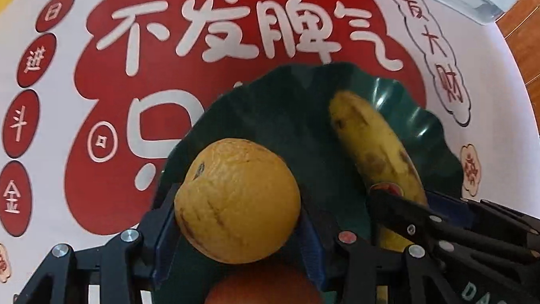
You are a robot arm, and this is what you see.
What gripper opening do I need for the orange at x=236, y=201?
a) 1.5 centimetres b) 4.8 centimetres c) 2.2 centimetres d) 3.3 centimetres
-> b
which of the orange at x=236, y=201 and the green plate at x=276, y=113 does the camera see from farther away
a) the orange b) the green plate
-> b
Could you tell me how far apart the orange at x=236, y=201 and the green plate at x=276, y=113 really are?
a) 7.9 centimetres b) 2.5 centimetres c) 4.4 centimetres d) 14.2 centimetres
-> a
